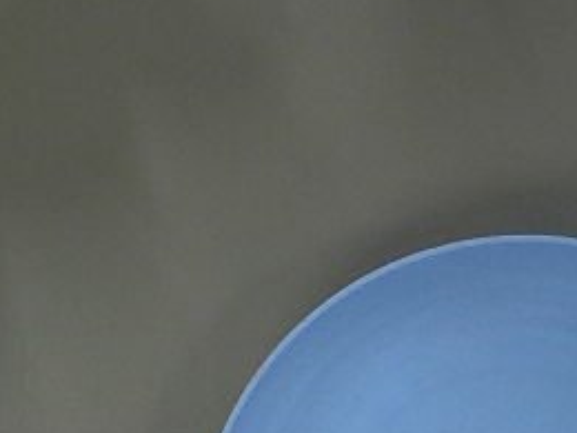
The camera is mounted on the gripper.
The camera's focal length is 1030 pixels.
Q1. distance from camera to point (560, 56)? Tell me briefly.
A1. I'd say 38.5 centimeters.

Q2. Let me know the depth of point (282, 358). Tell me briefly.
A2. 35.2 centimeters, roughly.

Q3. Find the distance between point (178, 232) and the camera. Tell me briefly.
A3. Looks like 39.1 centimeters.

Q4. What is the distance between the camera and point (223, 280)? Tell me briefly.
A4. 38.6 centimeters from the camera.

